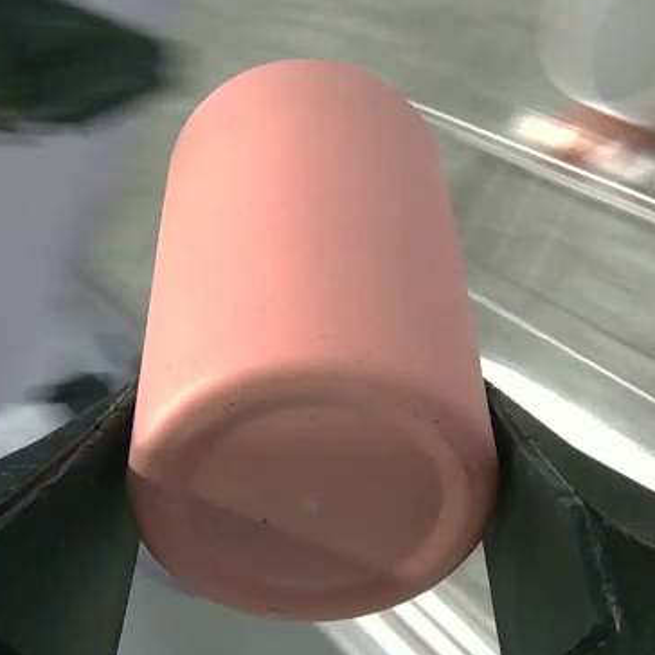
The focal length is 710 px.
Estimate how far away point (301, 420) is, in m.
0.107
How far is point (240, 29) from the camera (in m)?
0.651
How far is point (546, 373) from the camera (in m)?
0.451
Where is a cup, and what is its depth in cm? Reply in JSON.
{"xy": [306, 335], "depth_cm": 10.7}
